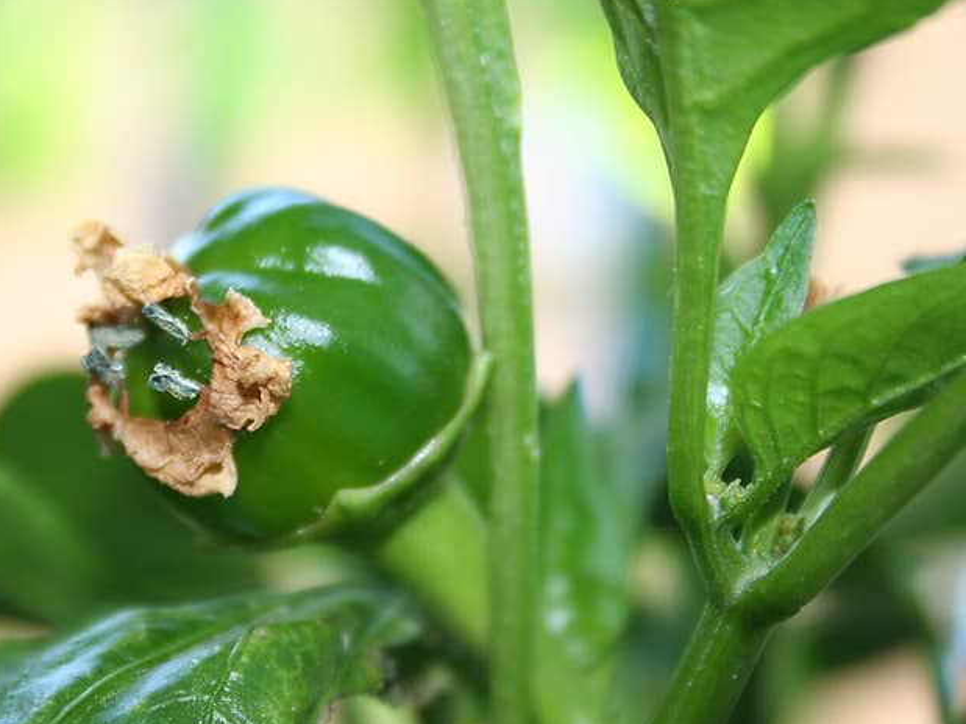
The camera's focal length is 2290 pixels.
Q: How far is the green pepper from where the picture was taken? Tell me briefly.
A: 0.124 metres, roughly.
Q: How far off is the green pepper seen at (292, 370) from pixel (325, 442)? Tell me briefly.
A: Close to 0.005 metres.
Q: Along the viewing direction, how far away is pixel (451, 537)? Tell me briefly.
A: Approximately 0.137 metres.
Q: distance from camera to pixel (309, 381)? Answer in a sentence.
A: I'd estimate 0.125 metres.
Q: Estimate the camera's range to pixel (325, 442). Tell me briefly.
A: 0.126 metres or so.
